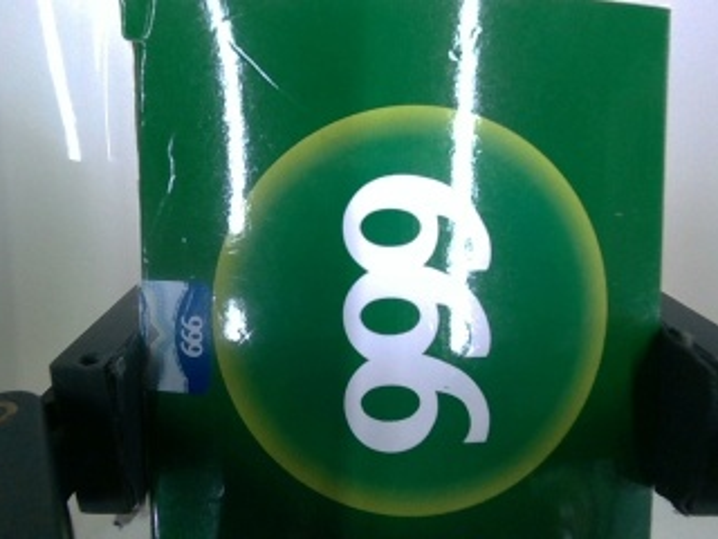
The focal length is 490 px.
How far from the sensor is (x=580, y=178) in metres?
0.073

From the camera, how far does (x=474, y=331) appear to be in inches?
2.89

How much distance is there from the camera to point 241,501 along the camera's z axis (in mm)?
74

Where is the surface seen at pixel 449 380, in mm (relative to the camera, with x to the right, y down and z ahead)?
(14, 17, 74)

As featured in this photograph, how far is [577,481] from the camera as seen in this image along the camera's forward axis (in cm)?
7.8

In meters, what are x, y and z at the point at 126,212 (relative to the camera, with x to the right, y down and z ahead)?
(-0.090, -0.022, 0.186)

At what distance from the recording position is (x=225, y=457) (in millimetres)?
73

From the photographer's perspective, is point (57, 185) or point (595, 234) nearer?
point (595, 234)

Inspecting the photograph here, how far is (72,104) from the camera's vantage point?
0.177m

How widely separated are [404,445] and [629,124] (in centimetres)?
5.8

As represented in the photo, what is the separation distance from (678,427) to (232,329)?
6.8cm

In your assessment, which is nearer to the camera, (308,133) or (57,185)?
(308,133)

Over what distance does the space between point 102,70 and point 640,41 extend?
7.01 inches

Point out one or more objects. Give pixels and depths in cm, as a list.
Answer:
- green box (400, 279): 7.2 cm

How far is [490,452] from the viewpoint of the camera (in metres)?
0.075

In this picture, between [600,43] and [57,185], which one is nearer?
[600,43]

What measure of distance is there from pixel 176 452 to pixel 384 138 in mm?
56

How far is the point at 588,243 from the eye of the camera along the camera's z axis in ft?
0.242
